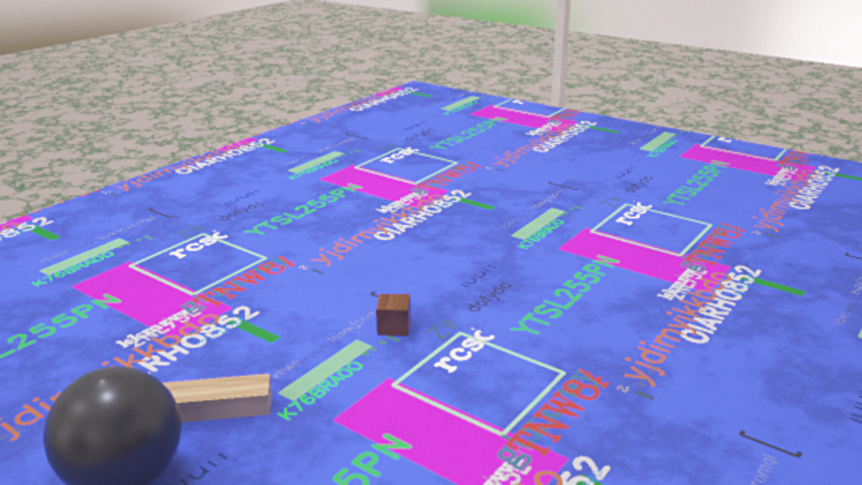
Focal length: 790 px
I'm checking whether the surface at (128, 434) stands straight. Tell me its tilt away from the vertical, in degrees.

28

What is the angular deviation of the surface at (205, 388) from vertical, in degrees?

90

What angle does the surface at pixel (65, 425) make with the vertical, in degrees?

41

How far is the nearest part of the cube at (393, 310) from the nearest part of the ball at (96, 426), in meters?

0.127

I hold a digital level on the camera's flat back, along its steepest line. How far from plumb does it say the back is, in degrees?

26

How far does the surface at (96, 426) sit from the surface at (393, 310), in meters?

0.176

